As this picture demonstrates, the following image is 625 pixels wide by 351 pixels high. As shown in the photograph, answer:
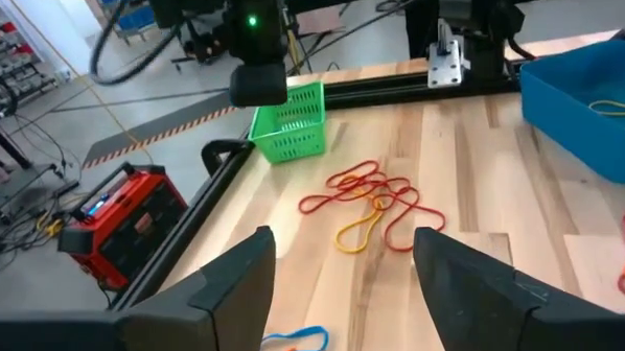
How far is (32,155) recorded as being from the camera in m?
3.073

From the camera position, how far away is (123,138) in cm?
304.7

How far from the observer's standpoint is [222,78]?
11.933ft

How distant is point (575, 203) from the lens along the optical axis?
323mm

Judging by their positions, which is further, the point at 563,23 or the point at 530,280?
the point at 563,23

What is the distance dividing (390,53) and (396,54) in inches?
2.85

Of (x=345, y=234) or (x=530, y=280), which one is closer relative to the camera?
(x=530, y=280)

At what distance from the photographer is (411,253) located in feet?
1.080

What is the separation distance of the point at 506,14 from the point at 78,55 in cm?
608.9

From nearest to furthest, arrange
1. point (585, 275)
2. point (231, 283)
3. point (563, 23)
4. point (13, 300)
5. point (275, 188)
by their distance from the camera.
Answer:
point (231, 283) → point (585, 275) → point (275, 188) → point (13, 300) → point (563, 23)

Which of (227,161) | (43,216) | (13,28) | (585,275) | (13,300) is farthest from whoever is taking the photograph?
(13,28)

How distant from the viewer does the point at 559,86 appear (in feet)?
1.441

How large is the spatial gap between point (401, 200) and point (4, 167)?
358.4 cm

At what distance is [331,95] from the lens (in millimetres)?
613

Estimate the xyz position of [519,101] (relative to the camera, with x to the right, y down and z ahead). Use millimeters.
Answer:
(295, -105, 477)

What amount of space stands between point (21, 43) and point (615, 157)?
6268mm

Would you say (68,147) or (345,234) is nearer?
(345,234)

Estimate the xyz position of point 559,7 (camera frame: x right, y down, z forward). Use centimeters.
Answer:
(198.7, -134.9, 270.2)

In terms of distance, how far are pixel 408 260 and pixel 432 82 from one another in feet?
1.105

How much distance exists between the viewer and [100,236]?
4.489ft

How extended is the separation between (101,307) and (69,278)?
1.246 feet

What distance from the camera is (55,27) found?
4.730 m

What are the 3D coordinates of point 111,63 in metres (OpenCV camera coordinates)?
(-2.967, -1.656, 5.005)
